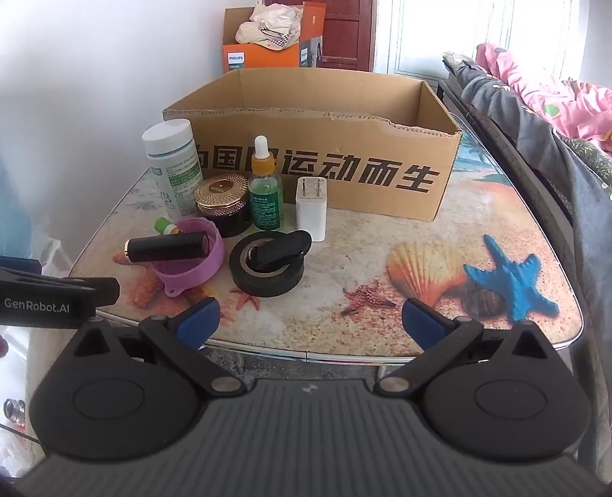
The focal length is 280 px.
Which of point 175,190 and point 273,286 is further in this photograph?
point 175,190

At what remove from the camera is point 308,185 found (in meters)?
0.27

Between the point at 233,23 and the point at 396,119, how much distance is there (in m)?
1.28

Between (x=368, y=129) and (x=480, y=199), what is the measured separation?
20.8 cm

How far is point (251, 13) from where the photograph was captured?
48.35 inches

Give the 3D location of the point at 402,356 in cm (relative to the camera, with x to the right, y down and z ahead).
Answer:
(6.9, 9.1, 19.3)

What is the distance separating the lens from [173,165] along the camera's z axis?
0.24 meters

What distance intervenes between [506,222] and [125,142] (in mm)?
1138

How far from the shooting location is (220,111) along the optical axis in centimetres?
25.2

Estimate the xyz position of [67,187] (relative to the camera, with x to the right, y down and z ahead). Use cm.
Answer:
(-74.9, -14.7, 64.2)

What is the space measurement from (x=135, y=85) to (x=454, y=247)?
113.6 centimetres

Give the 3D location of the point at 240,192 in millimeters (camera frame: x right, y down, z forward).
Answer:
(-65, -40, 265)

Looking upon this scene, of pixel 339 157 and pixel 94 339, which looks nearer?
pixel 94 339

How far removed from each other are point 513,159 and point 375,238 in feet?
1.42

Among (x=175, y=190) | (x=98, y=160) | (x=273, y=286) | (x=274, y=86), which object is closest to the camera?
(x=273, y=286)

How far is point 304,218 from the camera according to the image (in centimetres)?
25.8

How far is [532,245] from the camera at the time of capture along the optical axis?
0.27 meters

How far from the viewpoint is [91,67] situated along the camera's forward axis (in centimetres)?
59.4

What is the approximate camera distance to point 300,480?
0.03 metres

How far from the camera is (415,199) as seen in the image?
281mm

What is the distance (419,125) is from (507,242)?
220 millimetres

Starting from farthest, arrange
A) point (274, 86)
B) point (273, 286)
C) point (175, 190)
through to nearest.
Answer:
1. point (274, 86)
2. point (175, 190)
3. point (273, 286)

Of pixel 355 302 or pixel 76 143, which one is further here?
pixel 76 143
